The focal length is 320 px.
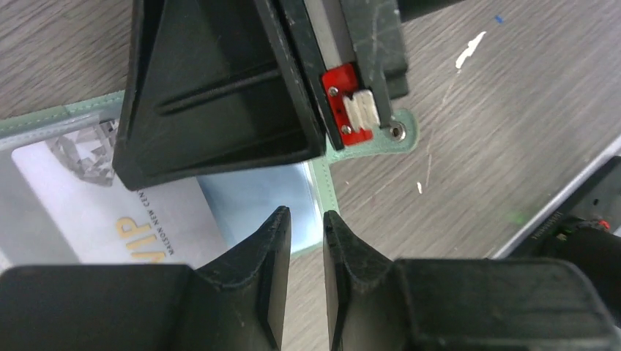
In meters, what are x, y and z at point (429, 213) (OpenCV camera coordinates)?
(0.081, 0.025, 0.215)

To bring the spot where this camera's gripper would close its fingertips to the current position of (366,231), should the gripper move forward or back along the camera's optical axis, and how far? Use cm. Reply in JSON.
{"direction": "forward", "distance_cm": 5.0}

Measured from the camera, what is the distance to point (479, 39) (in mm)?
193

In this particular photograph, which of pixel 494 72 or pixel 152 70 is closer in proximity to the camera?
pixel 152 70

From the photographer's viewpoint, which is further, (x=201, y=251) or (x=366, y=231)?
(x=366, y=231)

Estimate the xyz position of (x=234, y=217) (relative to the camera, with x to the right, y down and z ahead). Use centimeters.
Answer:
(-3.6, 1.9, 15.3)

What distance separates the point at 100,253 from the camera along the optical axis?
0.13 m

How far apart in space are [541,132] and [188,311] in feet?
0.92

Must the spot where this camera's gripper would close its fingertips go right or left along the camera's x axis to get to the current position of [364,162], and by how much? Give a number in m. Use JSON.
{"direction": "right", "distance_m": 0.034}

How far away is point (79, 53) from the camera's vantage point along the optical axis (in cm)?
12.4

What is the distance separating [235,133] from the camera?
99 mm

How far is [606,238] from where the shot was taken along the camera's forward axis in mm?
240

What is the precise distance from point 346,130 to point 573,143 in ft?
0.89

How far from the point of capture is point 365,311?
49mm

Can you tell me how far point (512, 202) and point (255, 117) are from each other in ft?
0.77

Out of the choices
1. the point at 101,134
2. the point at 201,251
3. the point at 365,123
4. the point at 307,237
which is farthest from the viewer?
the point at 307,237

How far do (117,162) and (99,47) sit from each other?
0.05 meters

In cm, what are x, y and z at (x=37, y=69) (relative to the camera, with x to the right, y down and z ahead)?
(-10.5, -4.1, 12.0)

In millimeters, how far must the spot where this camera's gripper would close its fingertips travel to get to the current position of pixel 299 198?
19

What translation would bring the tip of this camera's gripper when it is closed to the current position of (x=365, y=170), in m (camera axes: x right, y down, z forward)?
(0.035, -0.022, 0.038)

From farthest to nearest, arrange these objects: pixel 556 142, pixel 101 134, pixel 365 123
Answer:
1. pixel 556 142
2. pixel 101 134
3. pixel 365 123

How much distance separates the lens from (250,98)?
0.09m

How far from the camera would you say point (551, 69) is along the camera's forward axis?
22.3 cm

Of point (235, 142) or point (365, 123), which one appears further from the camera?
point (235, 142)

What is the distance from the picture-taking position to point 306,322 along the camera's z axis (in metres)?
0.20

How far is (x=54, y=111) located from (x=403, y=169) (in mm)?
177

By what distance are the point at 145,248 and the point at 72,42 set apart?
8.7cm
